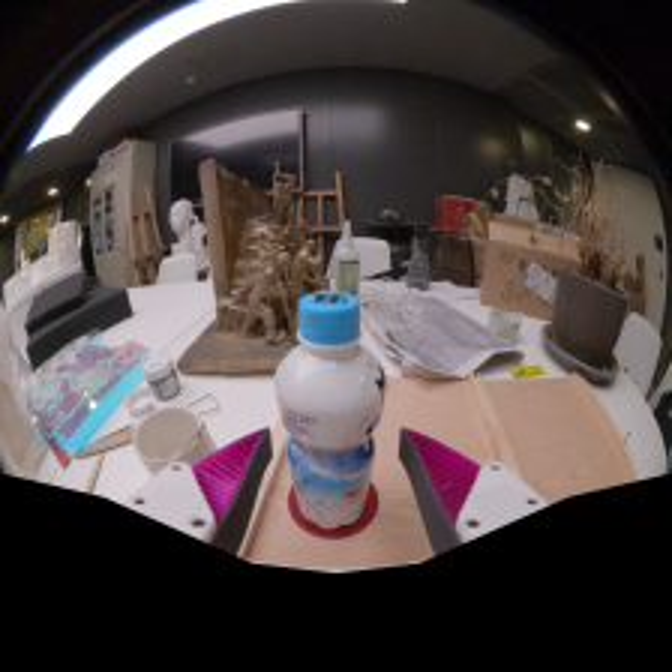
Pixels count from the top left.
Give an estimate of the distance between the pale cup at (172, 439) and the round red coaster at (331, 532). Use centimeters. 20.1 centimetres
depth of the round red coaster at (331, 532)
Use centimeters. 18.8 centimetres
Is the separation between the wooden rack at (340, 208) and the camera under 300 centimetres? Yes
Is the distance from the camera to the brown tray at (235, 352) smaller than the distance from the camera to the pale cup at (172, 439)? No
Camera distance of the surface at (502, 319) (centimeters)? 54.1 centimetres
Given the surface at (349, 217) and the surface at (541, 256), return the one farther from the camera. The surface at (349, 217)
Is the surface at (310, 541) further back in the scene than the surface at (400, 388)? No
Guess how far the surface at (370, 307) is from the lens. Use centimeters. 66.2 centimetres
